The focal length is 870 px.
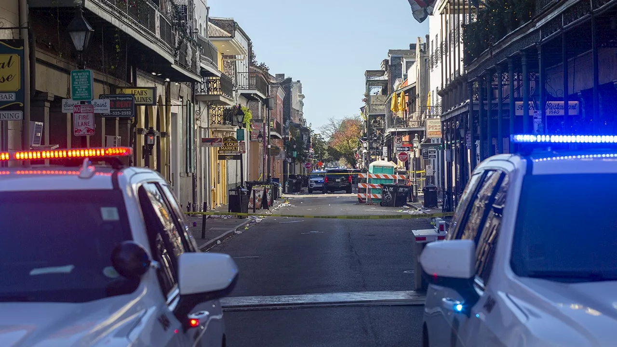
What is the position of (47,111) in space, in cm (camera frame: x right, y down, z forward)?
(-565, -135, 1888)

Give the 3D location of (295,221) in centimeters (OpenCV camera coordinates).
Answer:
(-42, 159, 2895)

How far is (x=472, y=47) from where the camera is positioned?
27594 mm

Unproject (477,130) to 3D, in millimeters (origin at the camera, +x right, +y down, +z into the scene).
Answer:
(7127, -1794, 36625)

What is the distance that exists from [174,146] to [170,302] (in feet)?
98.6

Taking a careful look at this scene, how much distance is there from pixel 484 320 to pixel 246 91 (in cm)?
5356

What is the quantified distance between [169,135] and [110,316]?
2925 cm

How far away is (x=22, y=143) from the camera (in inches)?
621

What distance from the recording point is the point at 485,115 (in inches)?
1291

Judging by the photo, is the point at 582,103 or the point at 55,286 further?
the point at 582,103

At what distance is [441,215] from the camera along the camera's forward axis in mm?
23047

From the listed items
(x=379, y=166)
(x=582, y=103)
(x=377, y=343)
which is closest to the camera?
(x=377, y=343)

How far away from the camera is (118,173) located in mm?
3984

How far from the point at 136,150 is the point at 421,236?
1712 centimetres

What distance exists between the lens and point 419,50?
6844 centimetres

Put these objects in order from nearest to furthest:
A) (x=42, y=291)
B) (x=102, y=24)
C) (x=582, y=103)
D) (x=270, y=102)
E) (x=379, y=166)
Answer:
(x=42, y=291) < (x=102, y=24) < (x=582, y=103) < (x=379, y=166) < (x=270, y=102)

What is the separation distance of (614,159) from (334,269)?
1044 centimetres

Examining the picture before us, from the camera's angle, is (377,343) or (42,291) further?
(377,343)

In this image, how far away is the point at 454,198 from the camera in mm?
33625

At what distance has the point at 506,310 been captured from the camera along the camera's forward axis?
3328 mm

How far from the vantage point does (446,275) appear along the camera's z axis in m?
3.76

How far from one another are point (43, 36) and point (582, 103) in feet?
46.2

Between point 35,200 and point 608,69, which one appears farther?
point 608,69
